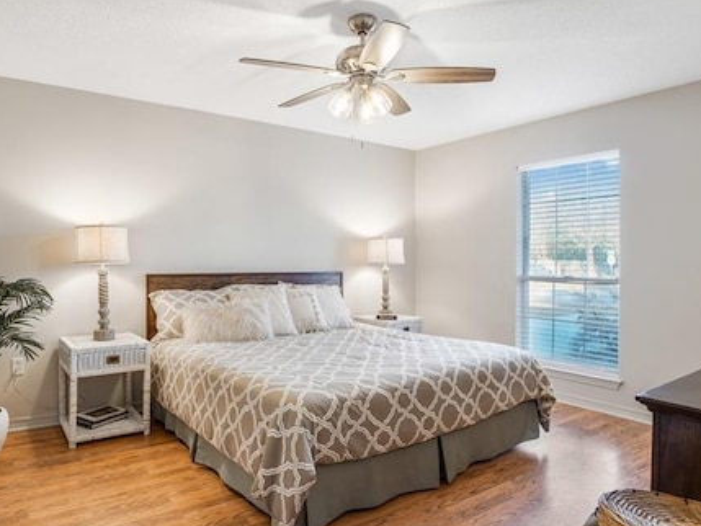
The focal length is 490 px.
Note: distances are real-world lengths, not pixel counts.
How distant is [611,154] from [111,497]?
425 cm

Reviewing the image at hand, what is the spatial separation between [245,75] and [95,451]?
267 cm

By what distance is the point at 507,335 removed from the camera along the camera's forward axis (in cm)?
480

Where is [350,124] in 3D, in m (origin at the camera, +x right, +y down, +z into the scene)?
(-0.01, -1.29, 4.62)

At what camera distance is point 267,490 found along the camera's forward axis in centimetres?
213

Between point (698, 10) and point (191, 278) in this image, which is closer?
point (698, 10)

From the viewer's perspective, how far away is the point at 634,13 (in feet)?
8.65

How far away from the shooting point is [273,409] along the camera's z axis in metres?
2.21

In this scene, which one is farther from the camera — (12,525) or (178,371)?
(178,371)

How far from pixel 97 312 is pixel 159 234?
0.78m

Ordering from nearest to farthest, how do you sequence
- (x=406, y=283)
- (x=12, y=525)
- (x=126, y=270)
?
(x=12, y=525), (x=126, y=270), (x=406, y=283)

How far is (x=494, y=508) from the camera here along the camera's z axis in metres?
2.50

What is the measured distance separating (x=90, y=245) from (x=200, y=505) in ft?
6.08

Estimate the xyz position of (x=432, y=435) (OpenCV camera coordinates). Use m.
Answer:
(0.42, 0.91, 2.65)

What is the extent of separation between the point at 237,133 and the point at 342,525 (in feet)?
10.7

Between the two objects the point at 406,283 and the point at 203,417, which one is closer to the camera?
the point at 203,417

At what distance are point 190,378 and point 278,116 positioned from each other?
2468mm

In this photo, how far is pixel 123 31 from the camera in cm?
264

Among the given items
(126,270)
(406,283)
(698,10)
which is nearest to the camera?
(698,10)

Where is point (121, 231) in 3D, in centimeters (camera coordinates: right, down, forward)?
(-160, -22, 331)

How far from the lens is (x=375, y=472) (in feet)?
8.02

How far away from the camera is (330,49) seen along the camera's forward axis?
293 cm

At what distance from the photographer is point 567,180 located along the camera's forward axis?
449 centimetres
